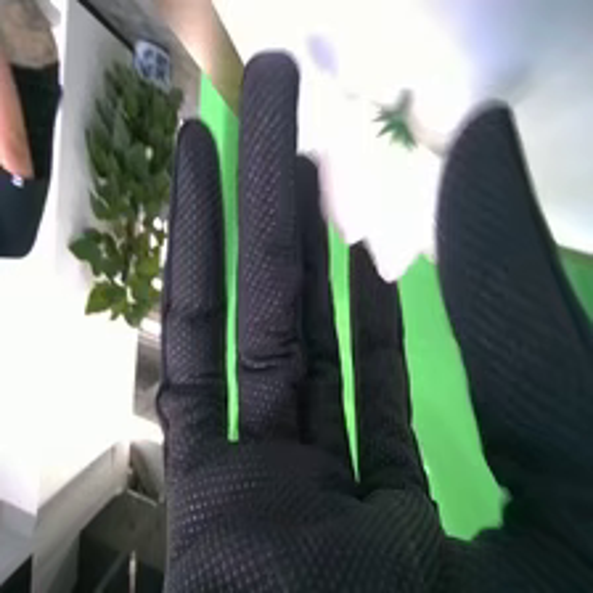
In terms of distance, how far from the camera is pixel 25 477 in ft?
7.90

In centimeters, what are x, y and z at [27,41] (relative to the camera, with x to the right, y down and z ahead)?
(-110.8, -58.2, 121.4)

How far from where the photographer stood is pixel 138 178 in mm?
2521

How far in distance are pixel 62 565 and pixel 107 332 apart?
3.998 feet

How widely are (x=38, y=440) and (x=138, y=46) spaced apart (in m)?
1.98

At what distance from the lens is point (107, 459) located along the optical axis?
313.6cm

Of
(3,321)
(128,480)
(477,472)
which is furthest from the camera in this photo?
(128,480)

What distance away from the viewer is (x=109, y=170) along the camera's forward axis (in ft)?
7.91

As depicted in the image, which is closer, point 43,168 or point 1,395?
point 43,168

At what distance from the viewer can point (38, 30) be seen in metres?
1.24

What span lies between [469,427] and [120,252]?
9.154 ft

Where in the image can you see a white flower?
(358, 165)

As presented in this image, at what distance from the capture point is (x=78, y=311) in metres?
2.55

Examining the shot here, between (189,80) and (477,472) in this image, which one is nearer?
(477,472)

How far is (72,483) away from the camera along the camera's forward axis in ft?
8.88

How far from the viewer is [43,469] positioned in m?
2.42

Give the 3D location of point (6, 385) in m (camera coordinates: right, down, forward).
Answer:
(-2.340, 0.408, 2.375)

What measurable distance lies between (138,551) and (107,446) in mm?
792
